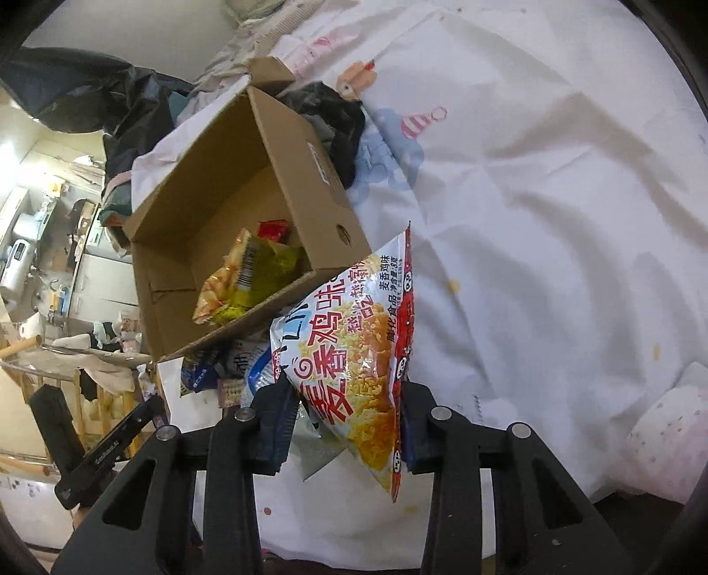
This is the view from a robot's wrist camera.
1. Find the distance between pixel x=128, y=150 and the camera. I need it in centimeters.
roughly 53.9cm
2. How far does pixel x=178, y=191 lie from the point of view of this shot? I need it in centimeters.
roughly 26.0cm
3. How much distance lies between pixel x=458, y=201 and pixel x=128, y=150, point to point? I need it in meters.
roughly 0.886m
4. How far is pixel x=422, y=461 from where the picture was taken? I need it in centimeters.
roughly 6.3cm
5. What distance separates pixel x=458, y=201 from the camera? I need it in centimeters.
roughly 18.9cm
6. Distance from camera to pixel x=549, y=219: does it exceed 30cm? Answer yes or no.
no
